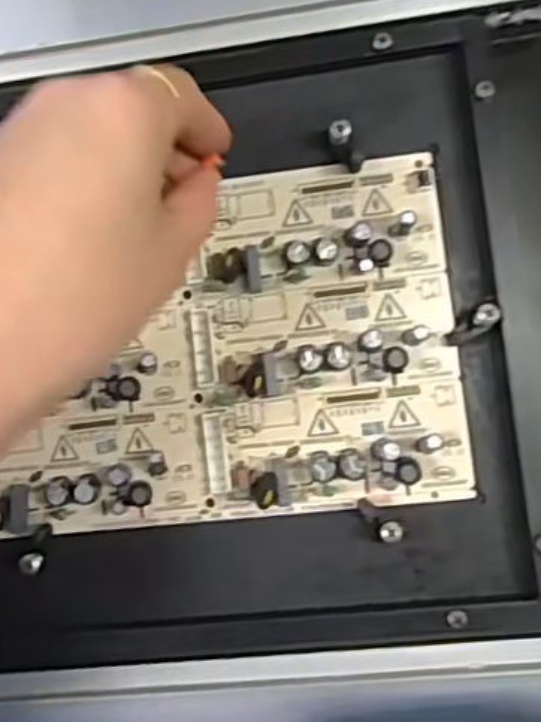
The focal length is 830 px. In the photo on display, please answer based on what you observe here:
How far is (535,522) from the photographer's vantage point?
1.084 ft

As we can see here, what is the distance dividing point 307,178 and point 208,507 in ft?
0.46

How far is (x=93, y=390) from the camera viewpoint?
1.112 ft

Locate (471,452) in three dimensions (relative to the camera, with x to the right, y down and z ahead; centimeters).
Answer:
(7.7, 3.5, 34.1)

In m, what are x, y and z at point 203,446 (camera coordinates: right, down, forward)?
(-0.028, 0.034, 0.339)

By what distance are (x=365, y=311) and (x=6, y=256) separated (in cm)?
16.4

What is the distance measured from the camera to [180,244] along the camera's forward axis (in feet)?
0.83

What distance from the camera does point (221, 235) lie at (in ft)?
1.12

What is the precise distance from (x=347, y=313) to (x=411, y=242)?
38 mm

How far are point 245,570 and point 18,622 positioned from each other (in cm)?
9.4

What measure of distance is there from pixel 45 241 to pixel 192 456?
0.15m

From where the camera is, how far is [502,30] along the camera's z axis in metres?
0.35

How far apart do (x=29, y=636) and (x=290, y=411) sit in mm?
139

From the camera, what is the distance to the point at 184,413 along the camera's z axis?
34.0 centimetres

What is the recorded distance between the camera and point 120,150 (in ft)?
0.72

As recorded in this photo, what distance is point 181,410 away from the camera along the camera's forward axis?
0.34 meters

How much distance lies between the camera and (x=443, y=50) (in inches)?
13.18

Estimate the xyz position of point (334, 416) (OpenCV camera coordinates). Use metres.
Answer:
(0.024, 0.022, 0.340)
